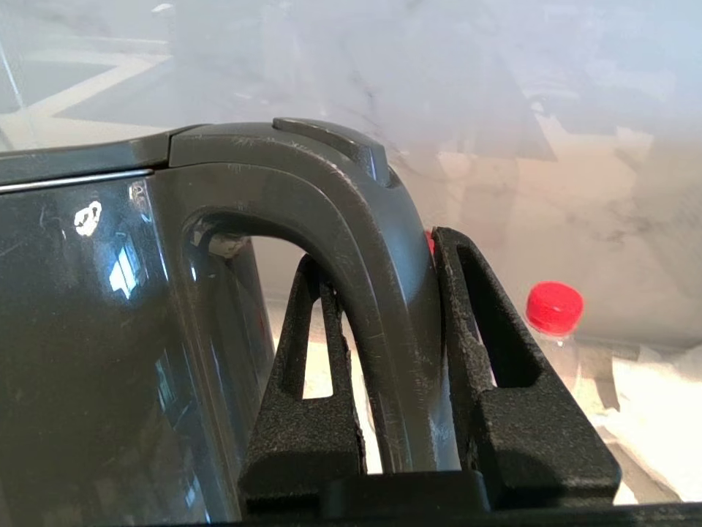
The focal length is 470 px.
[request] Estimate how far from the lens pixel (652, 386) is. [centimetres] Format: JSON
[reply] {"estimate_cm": 46.7}
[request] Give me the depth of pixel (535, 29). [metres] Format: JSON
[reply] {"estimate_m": 0.352}
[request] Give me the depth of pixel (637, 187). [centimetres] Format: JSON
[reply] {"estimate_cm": 40.6}
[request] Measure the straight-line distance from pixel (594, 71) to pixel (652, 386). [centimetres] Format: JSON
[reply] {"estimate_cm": 31.1}
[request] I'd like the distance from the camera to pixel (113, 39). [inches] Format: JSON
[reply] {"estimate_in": 15.6}
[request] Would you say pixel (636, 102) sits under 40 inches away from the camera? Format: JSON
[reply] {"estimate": true}
